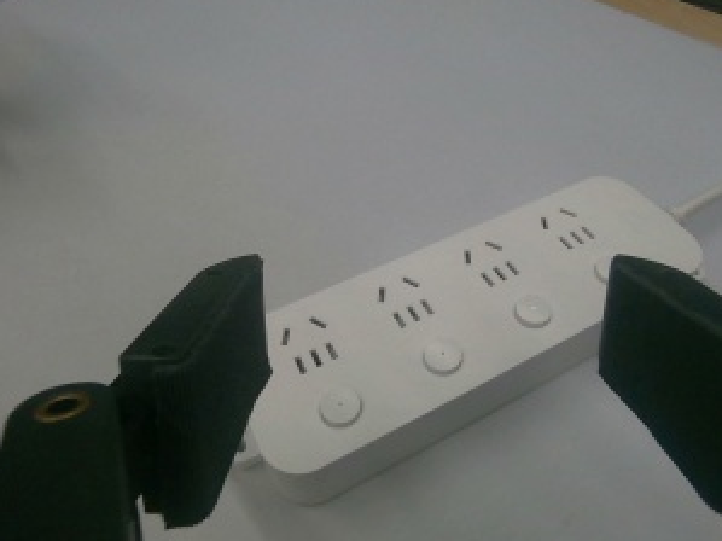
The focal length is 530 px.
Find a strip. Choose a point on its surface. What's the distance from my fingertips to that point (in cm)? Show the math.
Where the fingertips would meet: pixel (417, 286), depth ≈ 11.2 cm
Strip: pixel (445, 329), depth ≈ 20.3 cm
Ahead = object depth − fingertip depth = 20.3 − 11.2 = 9.1 cm
Right of the fingertips ≈ 1.8 cm
Down from the fingertips ≈ 2.2 cm
Total distance = √(ahead² + right² + down²) = √(9.1² + 1.8² + 2.2²) = 9.5 cm
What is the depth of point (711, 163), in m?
0.310
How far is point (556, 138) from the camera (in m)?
0.329
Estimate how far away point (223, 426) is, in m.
0.078
